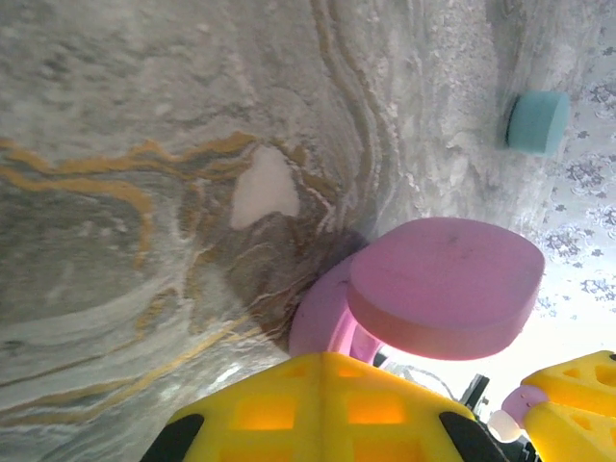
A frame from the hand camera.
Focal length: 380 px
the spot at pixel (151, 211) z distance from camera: 6.4 centimetres
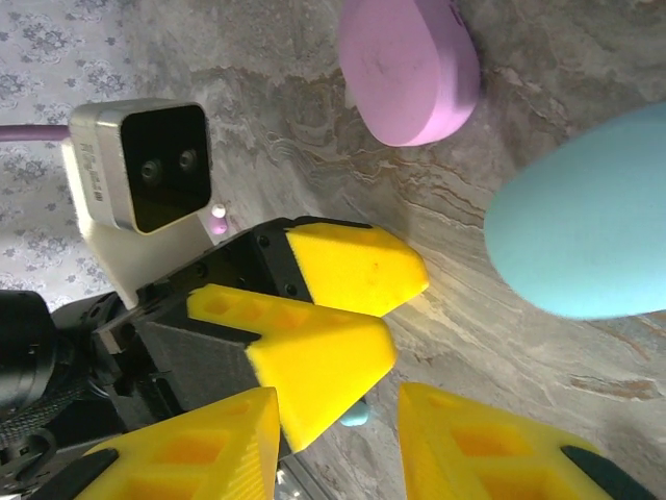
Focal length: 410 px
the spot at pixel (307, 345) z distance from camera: 10.6 centimetres
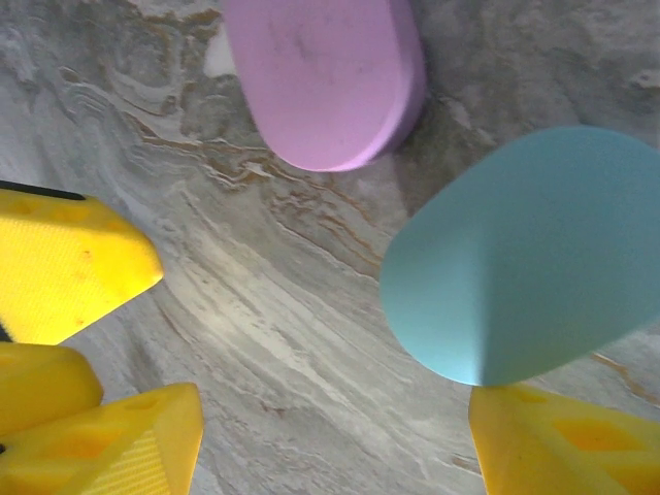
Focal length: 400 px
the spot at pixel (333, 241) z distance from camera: 12.4 centimetres
